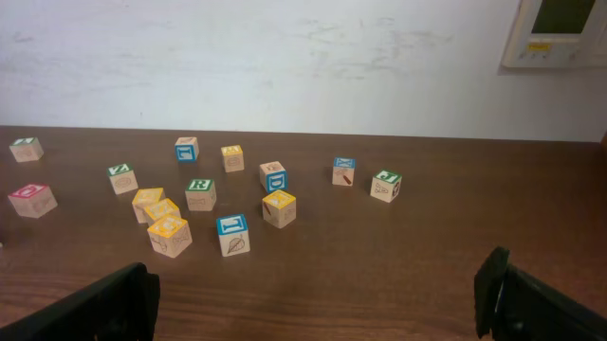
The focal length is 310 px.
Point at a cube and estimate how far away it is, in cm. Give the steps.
Position in the image: (32, 199)
Endpoints: (25, 186), (41, 215)
Apparent size = √((41 - 25)² + (215 - 186)²) = 33 px
Physical size ≈ 4.1 cm
Distance from the camera = focal length × physical size / apparent size = 310 × 4.1 / 33 = 38.5 cm
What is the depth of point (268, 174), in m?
0.426
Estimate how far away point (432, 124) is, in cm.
60.4
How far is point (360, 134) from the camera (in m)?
0.623
